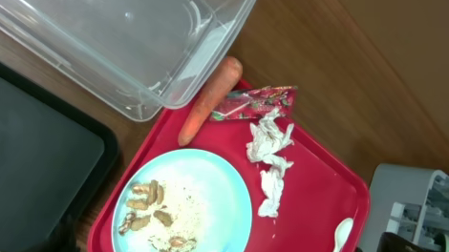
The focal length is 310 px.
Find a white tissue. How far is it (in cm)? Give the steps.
Location: (270, 139)
Edges: (269, 113), (269, 216)
Apparent size = 216 - 113 = 103 px
Physical size: about 15.2 cm
Depth = focal length * physical size / apparent size = 310 * 15.2 / 103 = 45.7 cm
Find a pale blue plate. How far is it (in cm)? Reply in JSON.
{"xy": [199, 163], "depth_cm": 40.5}
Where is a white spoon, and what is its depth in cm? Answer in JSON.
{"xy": [343, 230], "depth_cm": 53.5}
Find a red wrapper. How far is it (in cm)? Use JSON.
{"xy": [247, 104], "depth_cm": 43.6}
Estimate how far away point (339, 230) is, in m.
0.533
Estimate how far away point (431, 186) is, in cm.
53.6
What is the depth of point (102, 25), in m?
0.364
